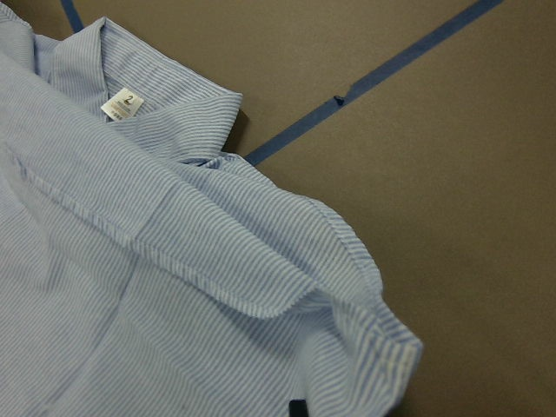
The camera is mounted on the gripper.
From the viewpoint of this photo, the surface at (227,145) is 9.9 inches away.
The distance between the lens and the surface at (98,349) is 8.1 inches.
Of the pair the surface at (129,378) and the surface at (17,358), the one farther out is the surface at (17,358).
The camera sees the surface at (508,182) at a depth of 7.7 inches.
The image puts the surface at (301,217) at a depth of 7.3 inches.
The z-distance from the camera to the surface at (254,259) is 7.0 inches.
The segment joining the surface at (98,349) and the surface at (17,358) has a length of 2.4 inches.
